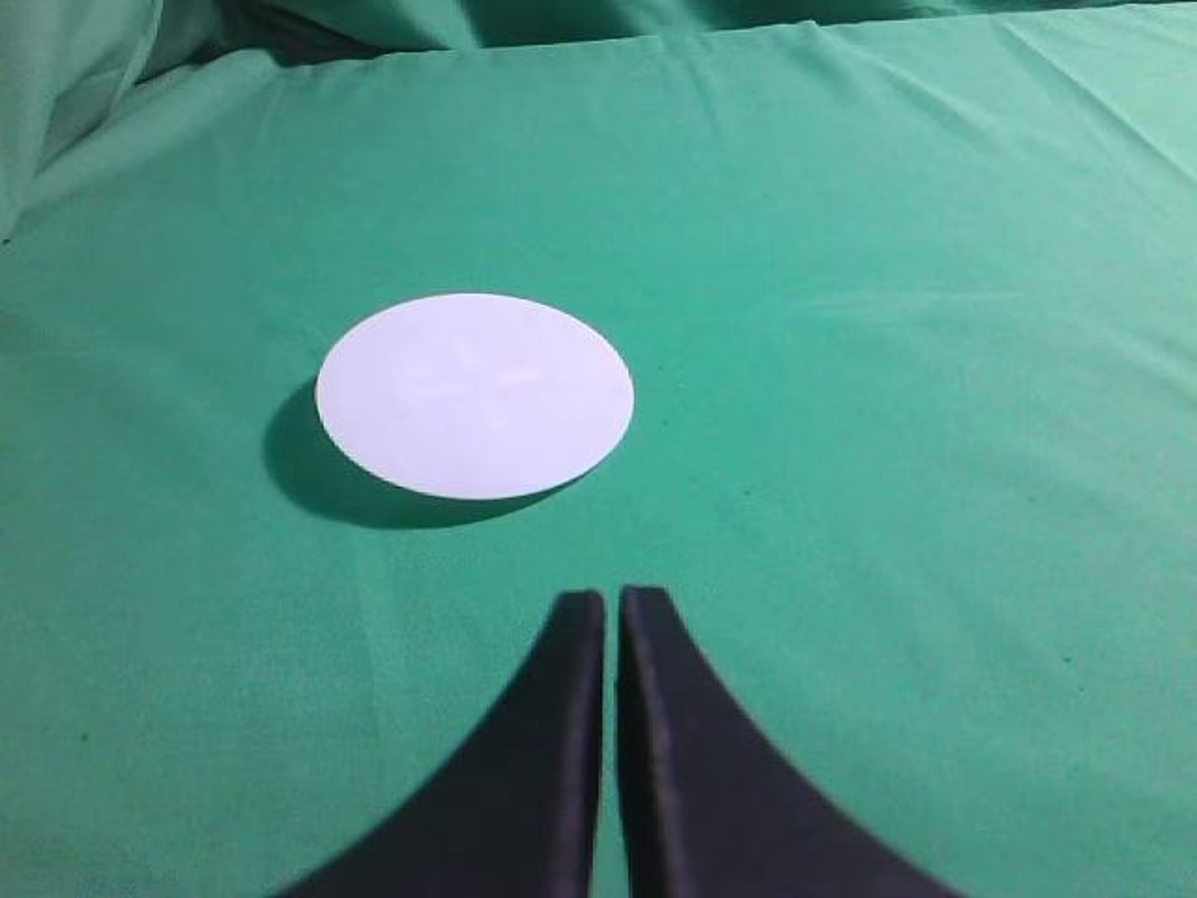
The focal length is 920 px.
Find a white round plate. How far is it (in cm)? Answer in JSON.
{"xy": [474, 395], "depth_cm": 34.0}
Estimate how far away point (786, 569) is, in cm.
28.2
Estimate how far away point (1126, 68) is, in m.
0.58
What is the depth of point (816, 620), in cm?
26.7
